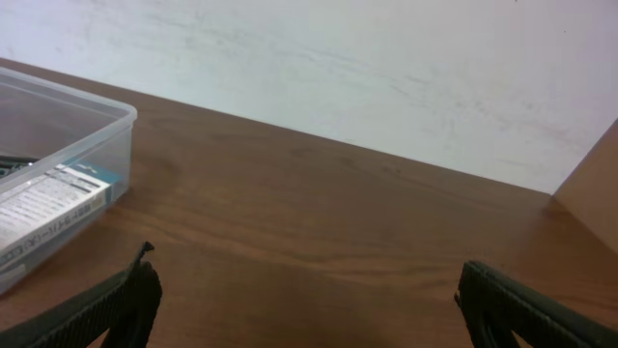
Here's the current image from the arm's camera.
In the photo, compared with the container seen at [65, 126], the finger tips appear lower.
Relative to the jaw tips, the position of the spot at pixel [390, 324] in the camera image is lower.
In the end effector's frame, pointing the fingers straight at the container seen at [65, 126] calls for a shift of 26.2 cm left and 2.2 cm down.
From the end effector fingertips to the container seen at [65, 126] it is 36.4 cm.
